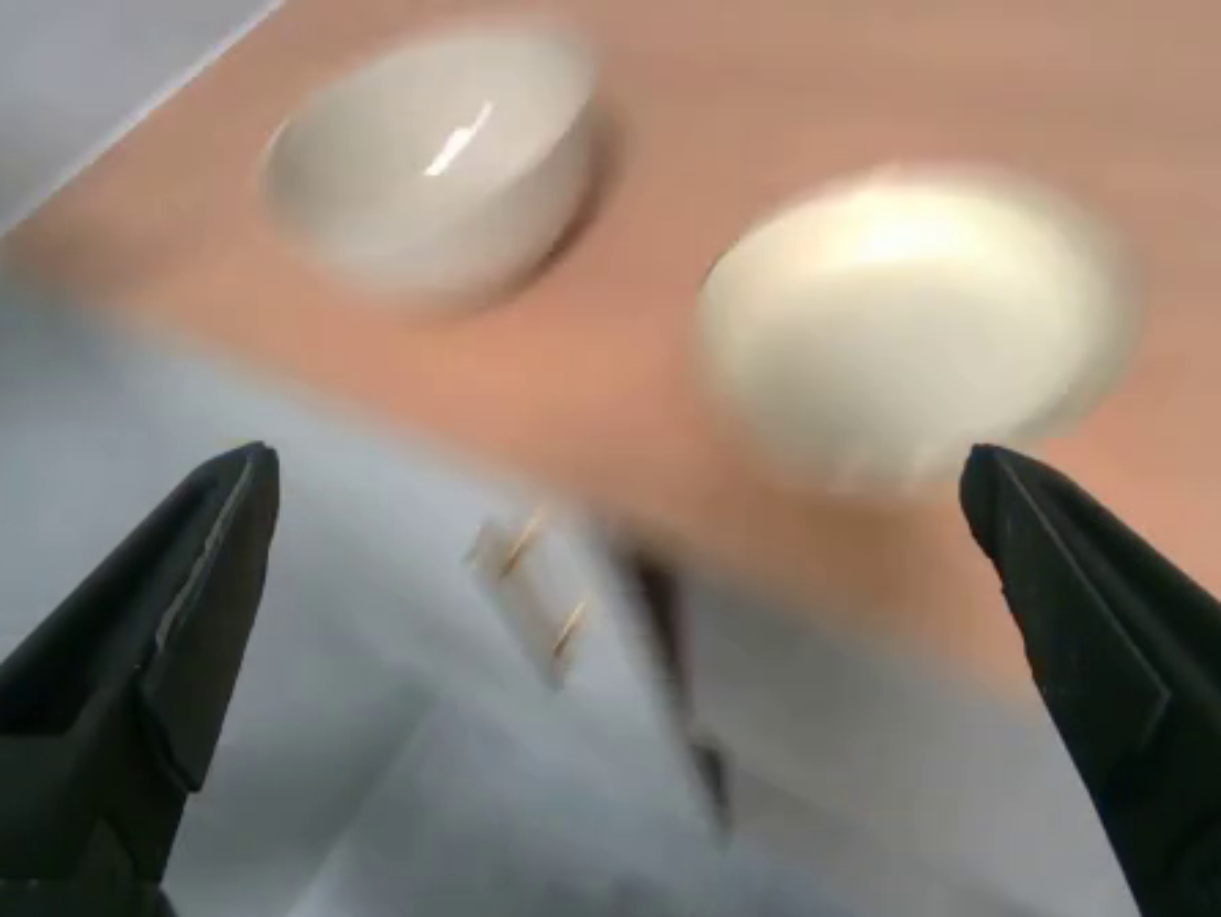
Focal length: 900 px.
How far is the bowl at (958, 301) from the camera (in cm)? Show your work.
Physical span ≈ 14.8 cm
Edges: (719, 404), (1112, 236)
Span in the image = √((1112 - 719)² + (404 - 236)²) = 427 px
Depth = focal length × physical span / span in the image = 900 × 14.8 / 427 = 31.2 cm
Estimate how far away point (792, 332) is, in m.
0.314
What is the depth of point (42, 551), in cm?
64.9
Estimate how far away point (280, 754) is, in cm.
94.7
